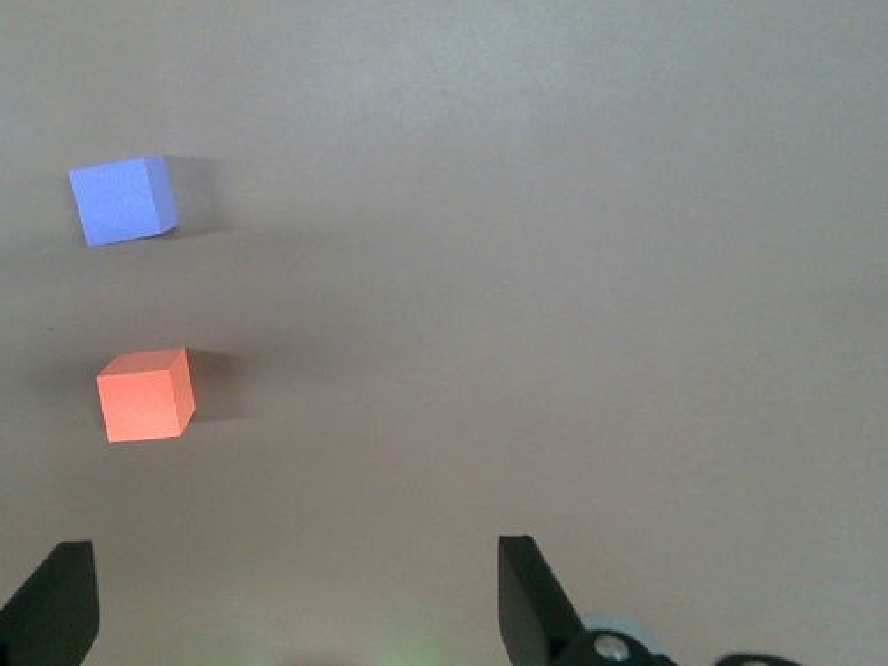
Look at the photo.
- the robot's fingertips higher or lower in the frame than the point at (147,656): higher
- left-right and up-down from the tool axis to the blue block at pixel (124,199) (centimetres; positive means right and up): [-15, 9]
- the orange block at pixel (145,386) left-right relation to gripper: left
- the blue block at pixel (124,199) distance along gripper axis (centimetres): 37
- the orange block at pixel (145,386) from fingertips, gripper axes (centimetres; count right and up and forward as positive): [-15, -6, 40]
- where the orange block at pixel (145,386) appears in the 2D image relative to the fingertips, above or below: above
